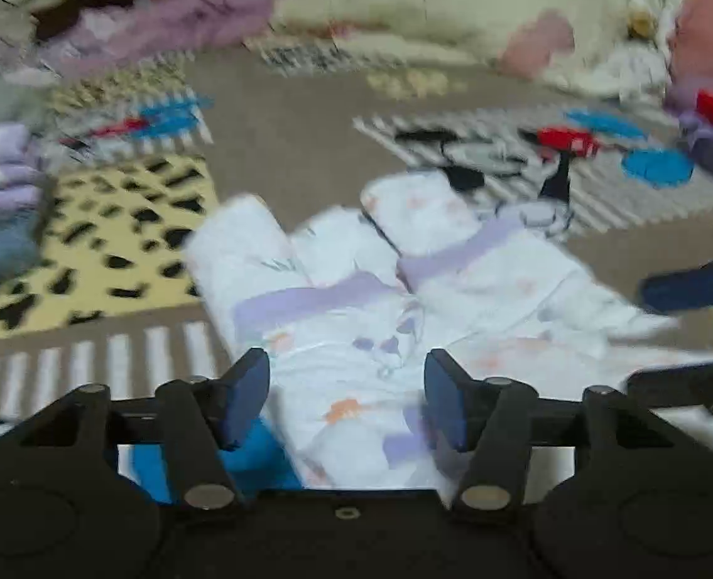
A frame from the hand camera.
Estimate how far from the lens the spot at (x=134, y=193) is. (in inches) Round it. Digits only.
15
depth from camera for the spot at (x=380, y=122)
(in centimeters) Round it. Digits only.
52
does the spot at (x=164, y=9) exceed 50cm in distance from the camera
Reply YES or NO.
YES
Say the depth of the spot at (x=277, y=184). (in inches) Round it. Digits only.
16
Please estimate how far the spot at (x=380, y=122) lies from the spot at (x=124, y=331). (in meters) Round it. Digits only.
0.39
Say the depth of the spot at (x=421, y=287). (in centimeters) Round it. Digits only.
25
